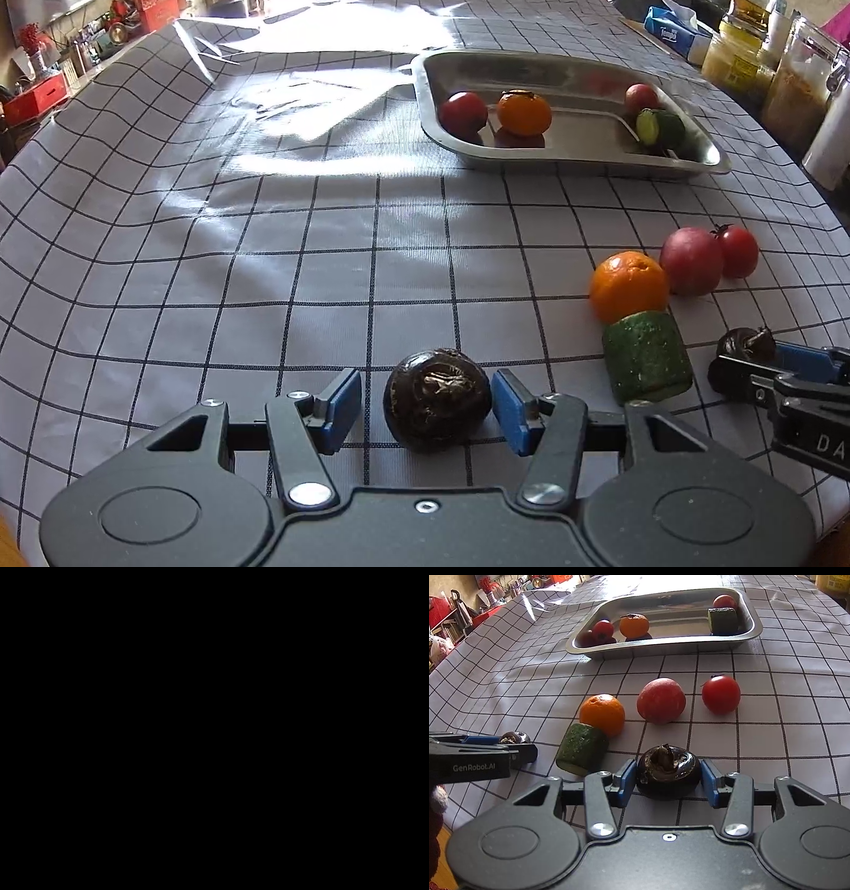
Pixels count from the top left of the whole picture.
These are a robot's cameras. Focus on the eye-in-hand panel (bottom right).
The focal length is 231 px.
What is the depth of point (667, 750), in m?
0.129
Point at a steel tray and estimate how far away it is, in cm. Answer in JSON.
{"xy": [664, 647], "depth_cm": 25.9}
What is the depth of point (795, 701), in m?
0.199
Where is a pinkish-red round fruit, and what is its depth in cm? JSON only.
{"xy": [661, 700], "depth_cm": 18.3}
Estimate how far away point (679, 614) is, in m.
0.347
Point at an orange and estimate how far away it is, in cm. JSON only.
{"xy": [602, 714], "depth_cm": 18.1}
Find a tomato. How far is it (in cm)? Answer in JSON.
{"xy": [721, 694], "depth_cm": 18.7}
